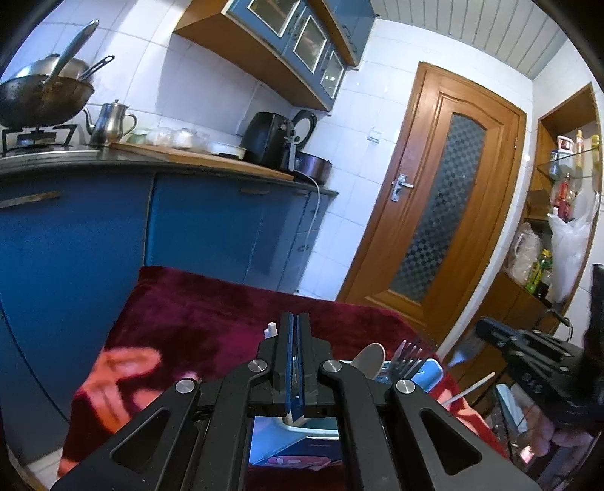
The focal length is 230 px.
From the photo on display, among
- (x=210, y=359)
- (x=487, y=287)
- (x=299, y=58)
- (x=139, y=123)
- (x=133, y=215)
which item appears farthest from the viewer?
(x=487, y=287)

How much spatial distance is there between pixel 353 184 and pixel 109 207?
1369 mm

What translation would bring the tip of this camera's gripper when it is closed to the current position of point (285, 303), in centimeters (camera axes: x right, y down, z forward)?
(-2.1, 5.0, 30.9)

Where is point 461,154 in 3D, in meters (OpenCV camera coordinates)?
(1.026, -0.647, 1.073)

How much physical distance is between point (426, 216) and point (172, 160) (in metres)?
1.360

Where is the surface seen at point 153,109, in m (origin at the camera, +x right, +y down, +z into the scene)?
(-0.574, -0.599, 0.662)

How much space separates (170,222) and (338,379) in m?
0.532

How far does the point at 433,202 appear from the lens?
1222 mm

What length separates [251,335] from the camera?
32.7cm

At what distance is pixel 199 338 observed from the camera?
28.0 cm

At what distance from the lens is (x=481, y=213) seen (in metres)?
1.101

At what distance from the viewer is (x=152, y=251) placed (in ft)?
1.536

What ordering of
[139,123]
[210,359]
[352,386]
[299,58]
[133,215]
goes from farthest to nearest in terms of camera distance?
1. [299,58]
2. [139,123]
3. [133,215]
4. [210,359]
5. [352,386]

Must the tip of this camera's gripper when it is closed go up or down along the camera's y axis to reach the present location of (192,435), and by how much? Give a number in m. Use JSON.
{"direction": "down", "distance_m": 0.019}

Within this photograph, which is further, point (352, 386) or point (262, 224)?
point (262, 224)

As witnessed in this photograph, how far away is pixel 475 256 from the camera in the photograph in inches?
45.96

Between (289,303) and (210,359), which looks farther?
(289,303)

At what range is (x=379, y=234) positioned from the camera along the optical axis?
4.595 ft

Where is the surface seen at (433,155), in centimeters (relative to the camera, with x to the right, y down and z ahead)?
(83.5, -62.9, 115.1)

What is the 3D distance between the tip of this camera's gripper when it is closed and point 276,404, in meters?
0.067

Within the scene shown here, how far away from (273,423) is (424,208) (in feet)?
4.740

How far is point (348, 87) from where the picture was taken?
4.158 feet

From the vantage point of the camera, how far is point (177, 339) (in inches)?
10.35

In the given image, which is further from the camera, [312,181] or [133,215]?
[312,181]

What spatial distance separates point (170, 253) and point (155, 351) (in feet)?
1.146

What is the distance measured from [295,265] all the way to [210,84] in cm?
114.2

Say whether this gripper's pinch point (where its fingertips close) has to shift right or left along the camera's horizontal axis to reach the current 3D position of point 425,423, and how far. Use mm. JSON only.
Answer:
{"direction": "right", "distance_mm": 41}
